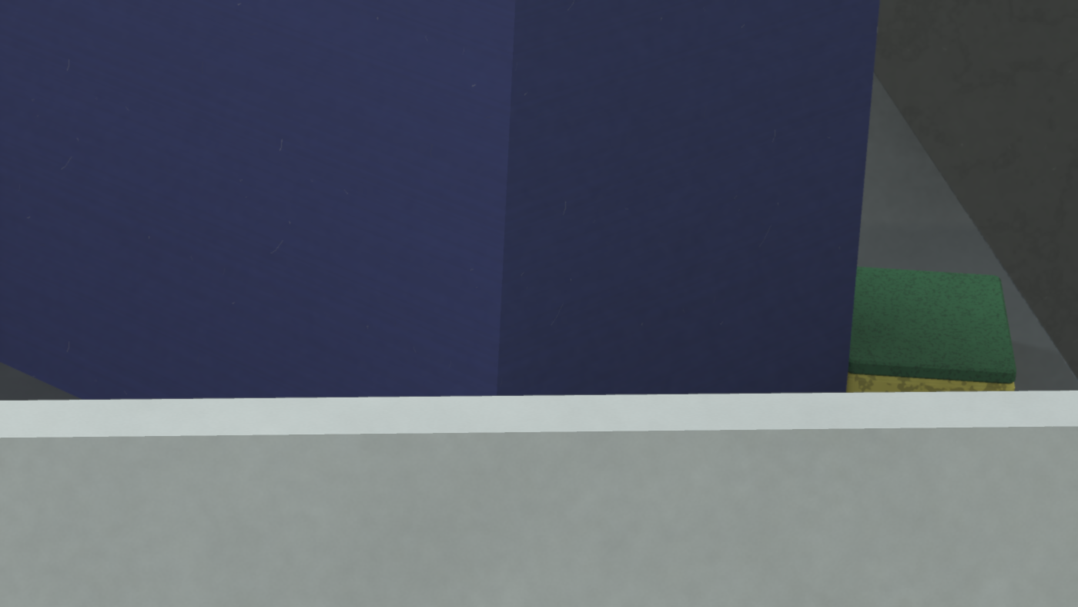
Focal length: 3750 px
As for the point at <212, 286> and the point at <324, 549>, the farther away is the point at <212, 286>.
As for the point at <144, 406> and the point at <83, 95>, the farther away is the point at <83, 95>.
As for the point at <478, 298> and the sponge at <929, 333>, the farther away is the sponge at <929, 333>.
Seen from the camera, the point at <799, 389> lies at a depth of 5 feet.
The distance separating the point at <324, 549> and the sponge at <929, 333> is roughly 2 feet.
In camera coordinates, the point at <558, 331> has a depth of 4 feet.
